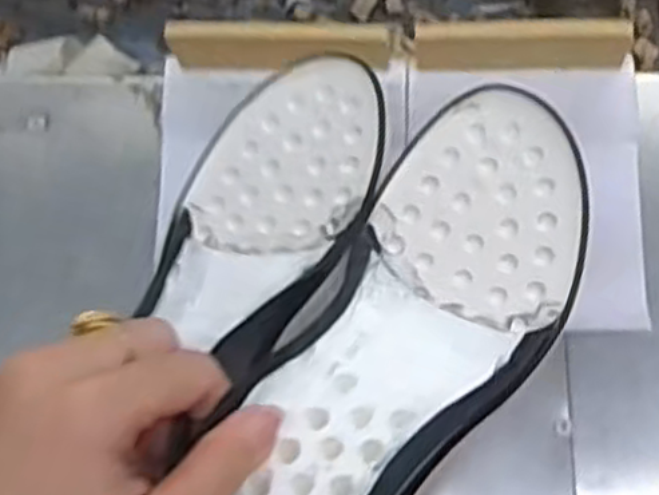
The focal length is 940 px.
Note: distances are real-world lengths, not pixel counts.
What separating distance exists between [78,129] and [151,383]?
23.6 cm

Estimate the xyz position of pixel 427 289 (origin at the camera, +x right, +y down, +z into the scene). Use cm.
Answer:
(3.9, 1.7, 37.1)

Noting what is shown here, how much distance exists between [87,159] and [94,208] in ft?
0.086

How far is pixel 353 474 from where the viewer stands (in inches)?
12.51

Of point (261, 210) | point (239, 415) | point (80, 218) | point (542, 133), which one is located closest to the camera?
point (239, 415)

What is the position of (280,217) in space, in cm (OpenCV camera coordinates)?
(-2.0, -1.3, 41.3)

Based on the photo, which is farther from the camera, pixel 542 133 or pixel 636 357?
pixel 636 357

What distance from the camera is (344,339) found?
35.4 cm

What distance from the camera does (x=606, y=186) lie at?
0.440 metres

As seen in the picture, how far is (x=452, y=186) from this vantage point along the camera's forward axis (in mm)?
384

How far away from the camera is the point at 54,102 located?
19.79 inches

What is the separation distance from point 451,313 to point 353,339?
1.57 inches

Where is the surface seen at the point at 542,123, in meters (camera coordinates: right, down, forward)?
(0.087, -0.051, 0.377)

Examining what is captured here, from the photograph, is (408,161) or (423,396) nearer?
(423,396)

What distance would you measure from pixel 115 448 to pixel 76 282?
7.82 inches

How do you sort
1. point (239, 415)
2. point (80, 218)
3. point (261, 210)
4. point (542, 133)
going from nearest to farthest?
point (239, 415), point (542, 133), point (261, 210), point (80, 218)

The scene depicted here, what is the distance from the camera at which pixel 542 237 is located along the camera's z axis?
1.197 feet

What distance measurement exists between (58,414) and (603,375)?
248 millimetres

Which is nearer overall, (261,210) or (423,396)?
(423,396)

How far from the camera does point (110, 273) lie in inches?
18.37

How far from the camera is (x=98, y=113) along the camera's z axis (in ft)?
1.630

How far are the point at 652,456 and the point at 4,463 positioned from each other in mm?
276

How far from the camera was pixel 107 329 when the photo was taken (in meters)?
0.315
